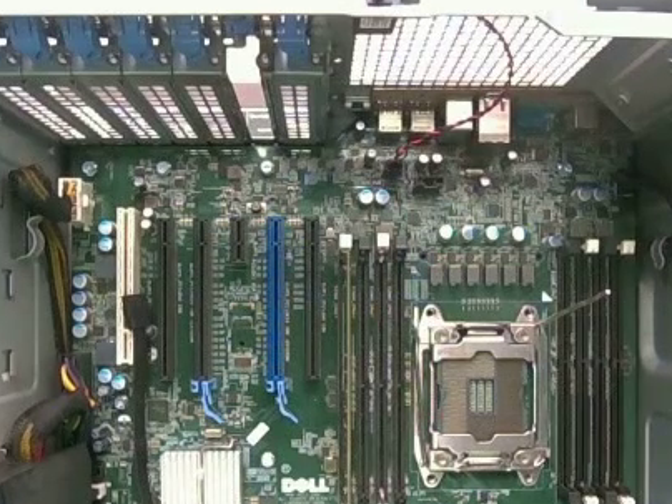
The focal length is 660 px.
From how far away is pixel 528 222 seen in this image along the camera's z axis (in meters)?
0.377

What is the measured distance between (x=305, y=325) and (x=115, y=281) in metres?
0.109

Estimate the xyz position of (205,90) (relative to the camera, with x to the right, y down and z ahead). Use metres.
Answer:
(-0.056, -0.069, 0.290)

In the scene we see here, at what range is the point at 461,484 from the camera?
36.1 centimetres

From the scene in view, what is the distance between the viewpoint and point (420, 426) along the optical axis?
362 mm

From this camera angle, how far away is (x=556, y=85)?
1.139 ft

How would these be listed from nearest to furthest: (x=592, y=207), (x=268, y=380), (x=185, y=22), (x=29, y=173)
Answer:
1. (x=185, y=22)
2. (x=29, y=173)
3. (x=268, y=380)
4. (x=592, y=207)

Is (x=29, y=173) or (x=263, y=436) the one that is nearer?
(x=29, y=173)

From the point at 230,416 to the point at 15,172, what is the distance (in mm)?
167

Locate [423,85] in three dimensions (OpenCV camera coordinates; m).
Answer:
(0.045, -0.085, 0.346)

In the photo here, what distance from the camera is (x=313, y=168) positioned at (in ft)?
1.239

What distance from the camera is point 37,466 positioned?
278 millimetres

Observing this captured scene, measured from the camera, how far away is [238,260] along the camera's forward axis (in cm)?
36.2

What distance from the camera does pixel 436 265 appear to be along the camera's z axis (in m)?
0.368

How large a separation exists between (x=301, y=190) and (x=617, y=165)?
0.600ft

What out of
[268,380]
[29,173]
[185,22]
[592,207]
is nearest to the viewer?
[185,22]

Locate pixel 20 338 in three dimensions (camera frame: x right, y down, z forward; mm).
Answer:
(-156, 43, 319)

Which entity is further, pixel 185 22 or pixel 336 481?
pixel 336 481

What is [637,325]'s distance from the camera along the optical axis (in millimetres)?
373

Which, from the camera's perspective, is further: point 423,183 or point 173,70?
point 423,183

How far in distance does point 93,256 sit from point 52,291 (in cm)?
3.0

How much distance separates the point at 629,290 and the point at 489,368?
0.093 metres

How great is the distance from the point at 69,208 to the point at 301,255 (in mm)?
124
